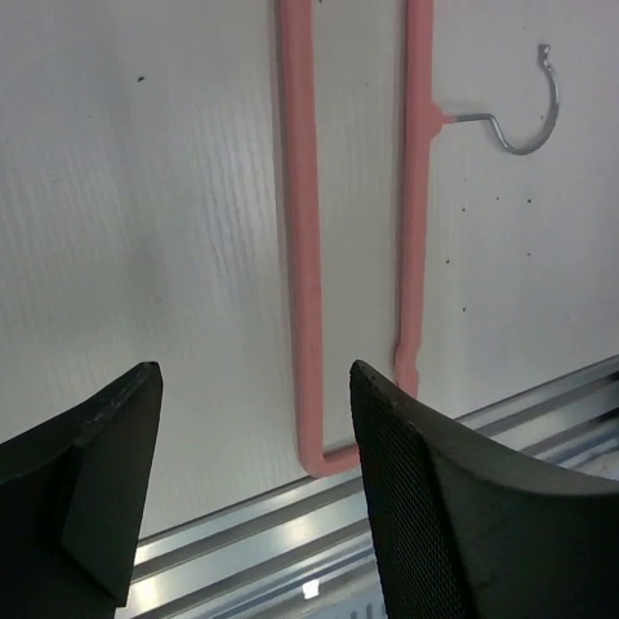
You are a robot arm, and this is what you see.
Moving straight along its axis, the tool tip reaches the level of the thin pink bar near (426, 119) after 0.132 m.
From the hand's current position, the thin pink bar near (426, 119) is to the right.
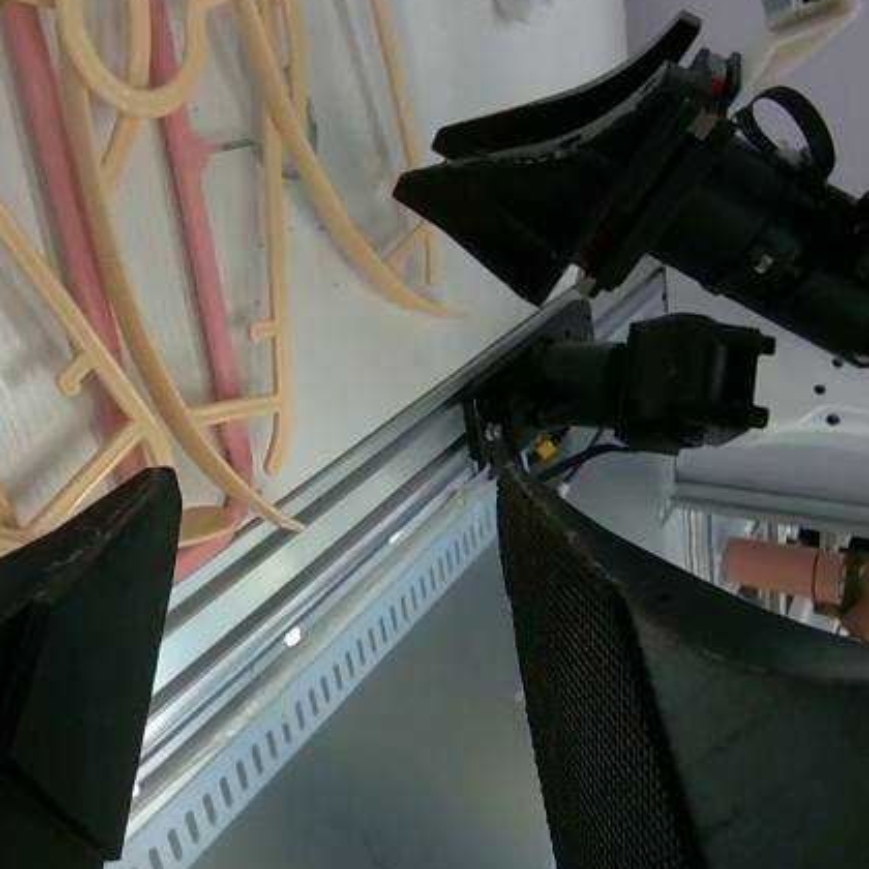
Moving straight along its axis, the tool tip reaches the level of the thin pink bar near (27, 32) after 0.186 m.
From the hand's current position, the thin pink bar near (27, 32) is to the left.
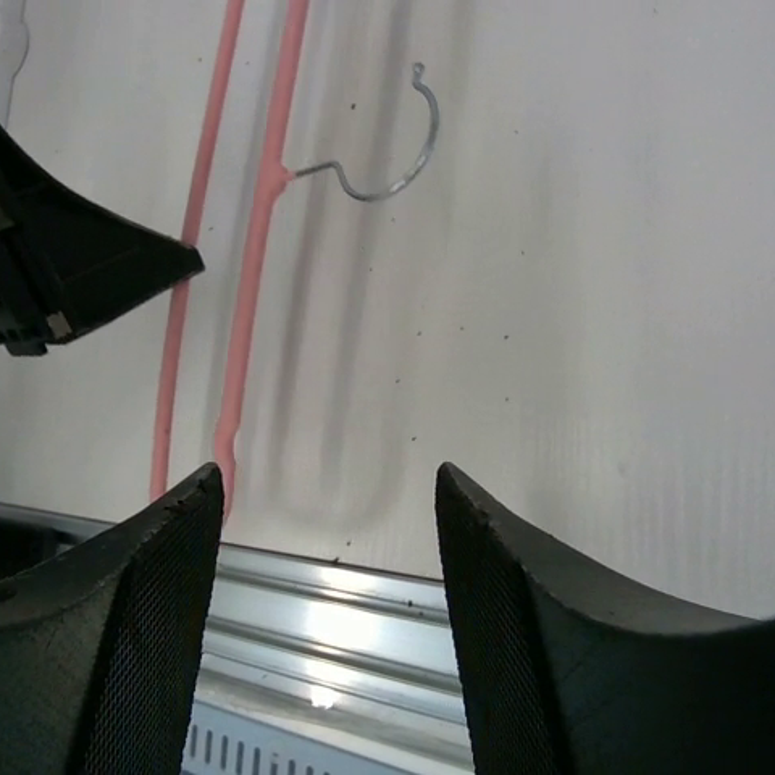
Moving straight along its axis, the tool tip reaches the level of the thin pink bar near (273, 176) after 0.283 m.
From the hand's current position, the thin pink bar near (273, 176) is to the left.
